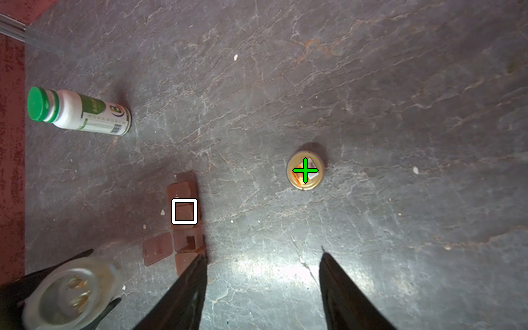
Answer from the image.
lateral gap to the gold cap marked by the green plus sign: right 4.8 cm
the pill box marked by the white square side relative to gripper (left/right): left
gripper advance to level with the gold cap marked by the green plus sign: 10.6 cm
